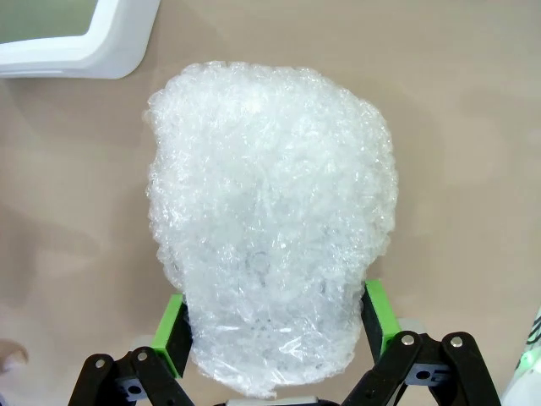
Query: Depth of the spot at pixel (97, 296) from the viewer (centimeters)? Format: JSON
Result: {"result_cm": 18}
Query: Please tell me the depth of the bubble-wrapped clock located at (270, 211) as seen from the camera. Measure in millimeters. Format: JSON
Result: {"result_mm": 105}
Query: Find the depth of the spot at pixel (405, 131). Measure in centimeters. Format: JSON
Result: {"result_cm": 17}
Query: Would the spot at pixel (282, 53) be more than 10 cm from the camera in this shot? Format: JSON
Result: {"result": true}
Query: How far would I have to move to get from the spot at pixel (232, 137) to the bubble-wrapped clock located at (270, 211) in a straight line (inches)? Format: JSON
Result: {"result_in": 1}
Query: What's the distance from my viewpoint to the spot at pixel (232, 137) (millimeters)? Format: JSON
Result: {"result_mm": 101}
